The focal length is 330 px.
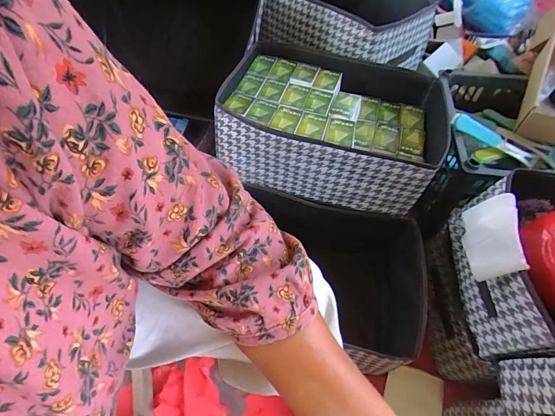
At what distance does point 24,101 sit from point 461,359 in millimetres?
746

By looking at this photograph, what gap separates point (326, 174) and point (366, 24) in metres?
0.365

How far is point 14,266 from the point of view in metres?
0.160

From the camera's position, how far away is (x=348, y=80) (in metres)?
0.790

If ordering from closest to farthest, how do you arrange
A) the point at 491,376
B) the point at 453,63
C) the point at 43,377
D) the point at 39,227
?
the point at 39,227, the point at 43,377, the point at 491,376, the point at 453,63

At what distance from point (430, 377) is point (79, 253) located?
725 millimetres

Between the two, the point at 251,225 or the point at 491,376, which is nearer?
the point at 251,225

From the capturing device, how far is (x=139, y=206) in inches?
7.43

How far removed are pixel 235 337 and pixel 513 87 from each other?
3.184 feet

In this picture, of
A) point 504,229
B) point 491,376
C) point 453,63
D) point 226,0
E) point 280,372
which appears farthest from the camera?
point 453,63

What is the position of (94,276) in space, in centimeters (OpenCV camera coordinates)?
(-11.3, 4.3, 20.4)

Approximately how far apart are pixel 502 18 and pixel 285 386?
6.243 ft

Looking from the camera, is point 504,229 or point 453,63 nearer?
point 504,229

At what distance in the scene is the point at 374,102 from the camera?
777 mm

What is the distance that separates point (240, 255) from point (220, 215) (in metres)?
0.034

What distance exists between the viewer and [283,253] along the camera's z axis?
10.62 inches

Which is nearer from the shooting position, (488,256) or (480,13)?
(488,256)

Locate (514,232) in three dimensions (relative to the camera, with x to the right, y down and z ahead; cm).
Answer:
(34.2, 3.6, 47.7)

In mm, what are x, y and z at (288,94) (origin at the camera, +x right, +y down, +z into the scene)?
(23, -244, 714)

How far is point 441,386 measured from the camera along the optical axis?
2.180 ft

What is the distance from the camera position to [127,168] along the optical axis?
6.83 inches

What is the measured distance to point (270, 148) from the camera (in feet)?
1.991

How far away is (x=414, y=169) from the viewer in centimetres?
56.8
